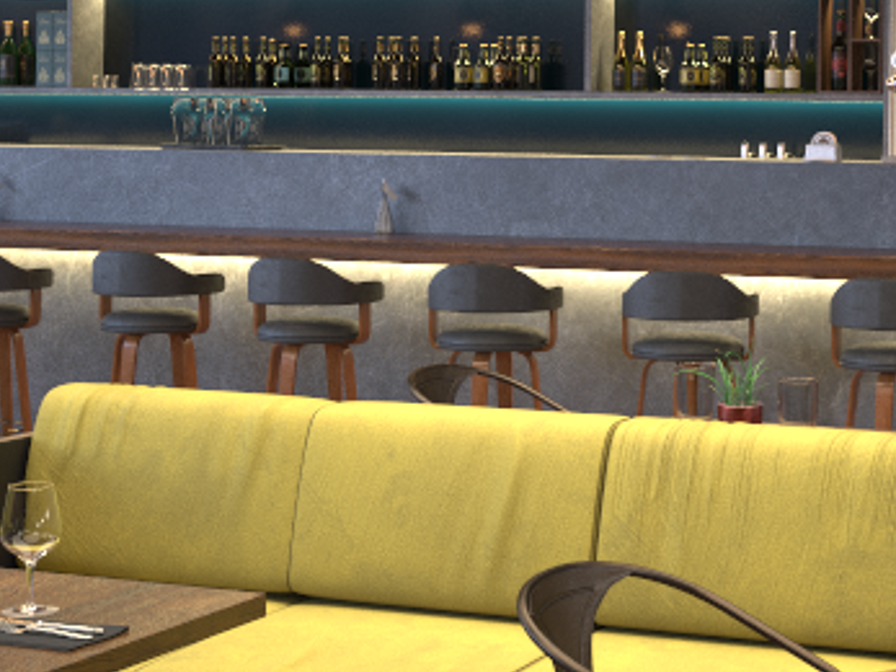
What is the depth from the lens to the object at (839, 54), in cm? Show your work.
Opposite edges: (839, 8), (839, 91)
Physical size parallel to the image plane: about 37.6 cm
Size in the image = 91 - 8 = 83 px
Focal length: about 2290 px
Depth = focal length * physical size / size in the image = 2290 * 37.6 / 83 = 1037.4 cm
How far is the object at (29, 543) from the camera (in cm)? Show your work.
Opposite edges: (29, 480), (29, 621)
Physical size parallel to the image plane: about 23.0 cm
Size in the image = 621 - 480 = 141 px
Depth = focal length * physical size / size in the image = 2290 * 23.0 / 141 = 373.5 cm
